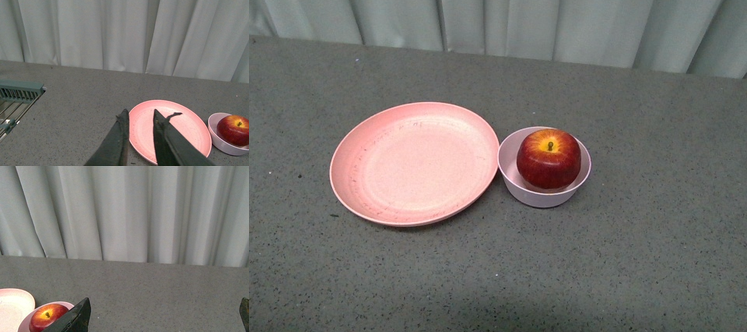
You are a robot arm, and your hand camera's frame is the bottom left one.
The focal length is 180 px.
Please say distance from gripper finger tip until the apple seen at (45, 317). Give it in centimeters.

32.6

